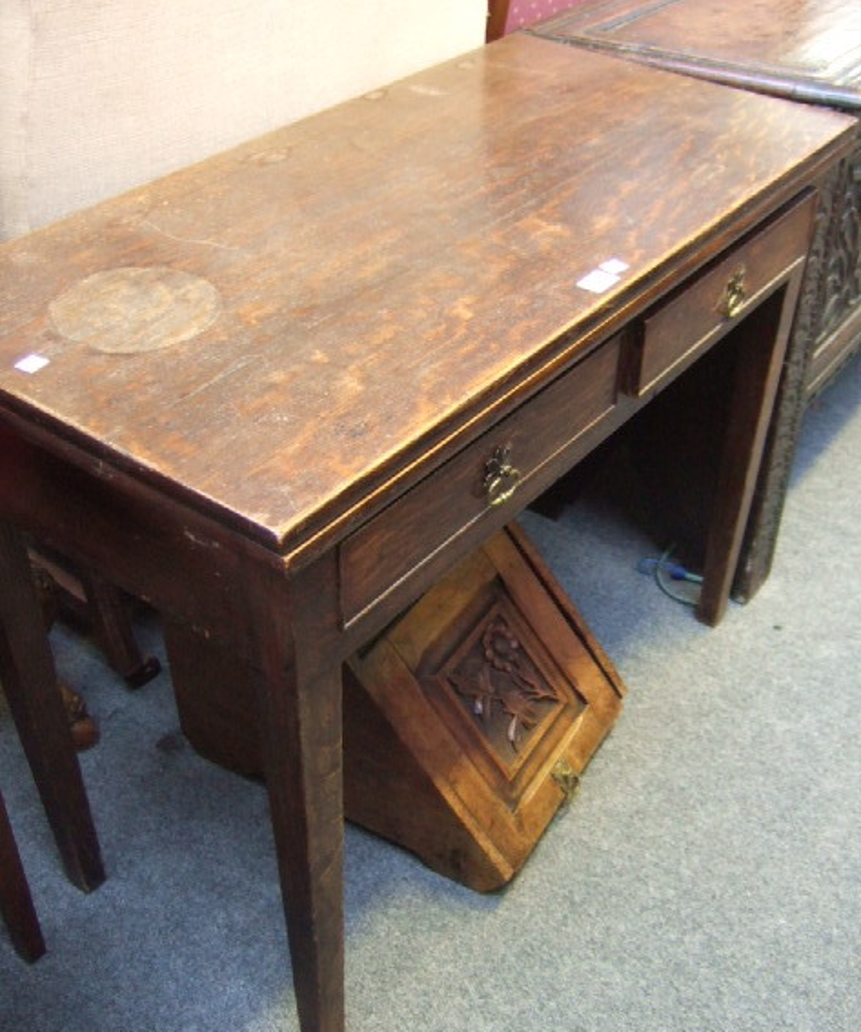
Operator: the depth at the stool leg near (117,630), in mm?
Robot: about 2687 mm
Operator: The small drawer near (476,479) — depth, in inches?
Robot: about 77.2 in
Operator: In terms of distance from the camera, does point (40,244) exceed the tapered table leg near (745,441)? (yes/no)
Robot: no
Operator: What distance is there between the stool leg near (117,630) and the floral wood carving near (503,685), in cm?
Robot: about 57.9 cm
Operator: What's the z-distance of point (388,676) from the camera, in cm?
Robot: about 234.2 cm
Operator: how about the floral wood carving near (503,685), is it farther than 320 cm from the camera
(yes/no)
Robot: no
